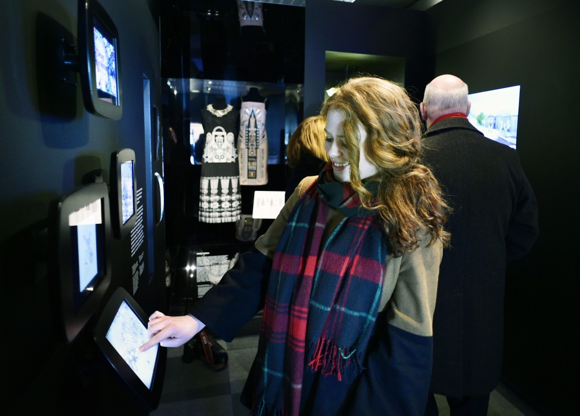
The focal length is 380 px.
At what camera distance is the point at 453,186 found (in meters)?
1.64

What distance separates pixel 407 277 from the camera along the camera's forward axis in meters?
0.99

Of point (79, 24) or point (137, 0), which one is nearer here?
point (79, 24)

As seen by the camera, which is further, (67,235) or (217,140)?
(217,140)

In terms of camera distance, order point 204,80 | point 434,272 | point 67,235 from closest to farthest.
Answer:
point 67,235 → point 434,272 → point 204,80

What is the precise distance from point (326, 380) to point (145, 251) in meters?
1.46

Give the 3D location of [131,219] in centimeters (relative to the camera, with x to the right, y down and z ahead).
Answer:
(-58, 4, 138)

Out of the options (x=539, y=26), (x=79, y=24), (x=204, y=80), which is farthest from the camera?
(x=204, y=80)

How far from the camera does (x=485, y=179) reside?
1633mm

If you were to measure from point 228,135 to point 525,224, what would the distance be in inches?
98.5

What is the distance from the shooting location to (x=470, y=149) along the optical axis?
1659mm

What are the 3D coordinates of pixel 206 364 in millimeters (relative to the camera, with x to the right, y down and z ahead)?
(-618, 1158, 2811)

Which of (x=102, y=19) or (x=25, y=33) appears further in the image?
(x=102, y=19)

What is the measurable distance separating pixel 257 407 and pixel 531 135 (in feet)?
7.49

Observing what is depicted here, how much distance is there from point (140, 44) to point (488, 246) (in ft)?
6.49

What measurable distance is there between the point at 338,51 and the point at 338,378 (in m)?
2.88

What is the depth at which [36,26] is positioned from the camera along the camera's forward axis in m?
0.78

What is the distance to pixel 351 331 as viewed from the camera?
3.31ft

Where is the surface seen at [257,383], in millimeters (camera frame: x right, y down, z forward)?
(-101, 544, 1180)

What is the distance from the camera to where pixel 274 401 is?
3.66ft

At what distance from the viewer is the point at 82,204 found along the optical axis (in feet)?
2.57

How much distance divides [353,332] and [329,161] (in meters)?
0.52

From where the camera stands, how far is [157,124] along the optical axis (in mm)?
2682
